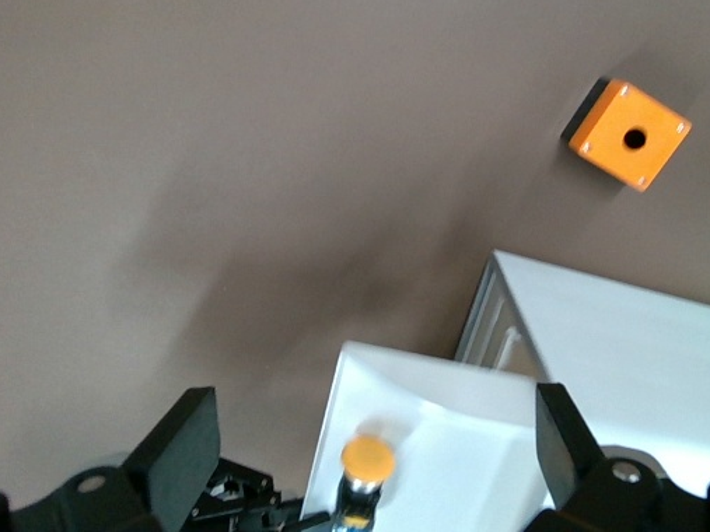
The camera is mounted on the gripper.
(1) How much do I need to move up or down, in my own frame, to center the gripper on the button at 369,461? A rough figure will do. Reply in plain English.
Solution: Relative to where the jaws point in the wrist view, the button at 369,461 is 144 millimeters down.
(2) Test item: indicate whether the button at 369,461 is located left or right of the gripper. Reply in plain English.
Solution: To center on the button at 369,461, the arm must translate left.
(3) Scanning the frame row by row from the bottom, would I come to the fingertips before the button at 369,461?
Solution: No.
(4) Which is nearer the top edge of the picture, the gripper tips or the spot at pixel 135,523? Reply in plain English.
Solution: The gripper tips are closer to the top edge than the spot at pixel 135,523.
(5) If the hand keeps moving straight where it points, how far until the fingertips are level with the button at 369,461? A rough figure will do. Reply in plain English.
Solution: Depth-wise, along the approach, the button at 369,461 lies in front of the fingers by 191 millimeters.
